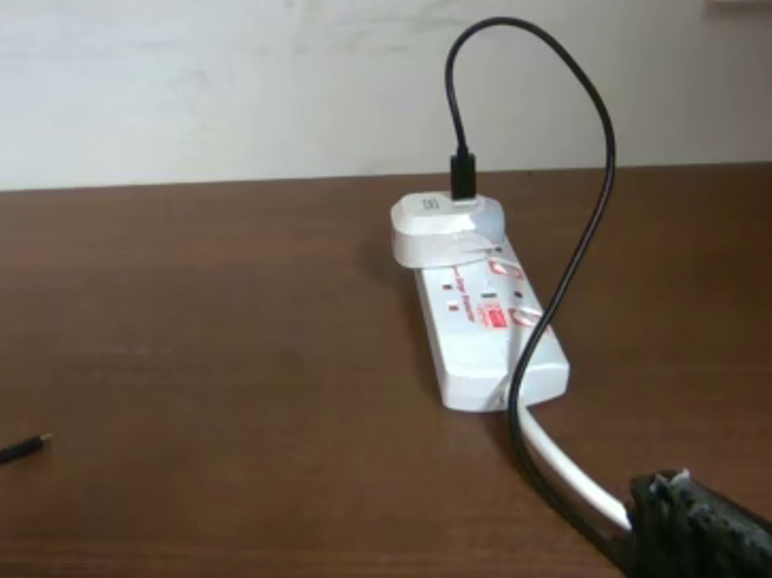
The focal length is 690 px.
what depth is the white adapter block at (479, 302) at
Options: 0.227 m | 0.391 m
0.391 m
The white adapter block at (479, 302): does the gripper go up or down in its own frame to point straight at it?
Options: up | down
down
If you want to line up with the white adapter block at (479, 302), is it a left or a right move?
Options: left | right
right
